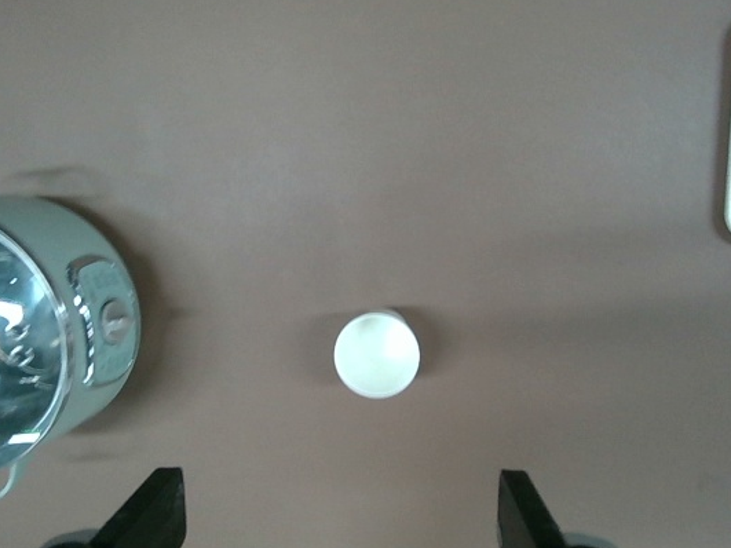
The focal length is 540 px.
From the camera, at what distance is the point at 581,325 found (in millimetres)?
543

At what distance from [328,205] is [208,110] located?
15.3 cm

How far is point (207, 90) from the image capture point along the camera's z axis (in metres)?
0.543

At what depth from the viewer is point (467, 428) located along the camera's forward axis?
566 mm

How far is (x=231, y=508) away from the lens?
600 mm

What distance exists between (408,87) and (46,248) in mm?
360

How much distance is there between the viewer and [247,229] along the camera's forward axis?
0.558 metres

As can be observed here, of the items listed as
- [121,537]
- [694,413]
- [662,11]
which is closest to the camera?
[121,537]

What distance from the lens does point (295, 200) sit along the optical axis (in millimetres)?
550

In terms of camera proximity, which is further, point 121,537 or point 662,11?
point 662,11

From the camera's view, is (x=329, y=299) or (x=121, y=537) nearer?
(x=121, y=537)

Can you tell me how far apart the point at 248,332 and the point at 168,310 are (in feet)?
0.295

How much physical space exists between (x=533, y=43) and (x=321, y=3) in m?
0.207

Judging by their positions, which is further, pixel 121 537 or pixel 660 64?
pixel 660 64

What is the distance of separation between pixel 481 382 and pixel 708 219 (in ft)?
0.908

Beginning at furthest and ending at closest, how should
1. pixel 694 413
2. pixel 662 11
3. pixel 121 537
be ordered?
pixel 694 413 → pixel 662 11 → pixel 121 537

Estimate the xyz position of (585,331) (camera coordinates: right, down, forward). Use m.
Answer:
(0.227, 0.059, 0.543)

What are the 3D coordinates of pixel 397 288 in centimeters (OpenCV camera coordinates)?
(3.3, 1.5, 55.3)

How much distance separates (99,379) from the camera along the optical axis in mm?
487

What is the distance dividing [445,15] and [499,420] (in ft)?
1.349

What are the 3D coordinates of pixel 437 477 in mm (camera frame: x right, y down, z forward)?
(79, 223, 576)

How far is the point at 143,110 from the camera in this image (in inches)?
21.68

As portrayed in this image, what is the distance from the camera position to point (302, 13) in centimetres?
52.6
